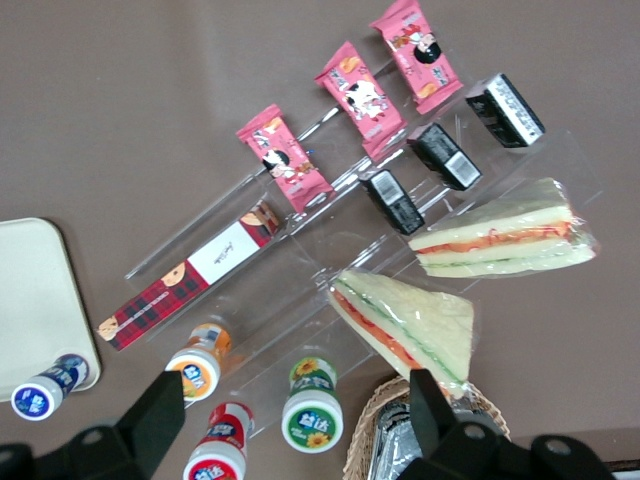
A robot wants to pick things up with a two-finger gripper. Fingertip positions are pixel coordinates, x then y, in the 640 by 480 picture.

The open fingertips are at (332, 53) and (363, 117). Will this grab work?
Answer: No

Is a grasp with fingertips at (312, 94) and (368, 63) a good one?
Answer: Yes

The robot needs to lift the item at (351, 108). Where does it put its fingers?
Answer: [[338, 120], [383, 84]]

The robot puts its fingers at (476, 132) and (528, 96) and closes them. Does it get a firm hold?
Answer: Yes

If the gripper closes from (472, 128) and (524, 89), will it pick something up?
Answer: Yes

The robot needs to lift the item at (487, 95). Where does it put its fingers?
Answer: [[478, 135], [524, 91]]

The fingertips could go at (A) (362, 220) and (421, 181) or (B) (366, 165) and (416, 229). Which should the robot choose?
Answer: A

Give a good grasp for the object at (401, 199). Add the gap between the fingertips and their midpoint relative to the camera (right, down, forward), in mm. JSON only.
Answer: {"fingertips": [[370, 214], [409, 184]], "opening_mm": 52, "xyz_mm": [70, -44, 415]}

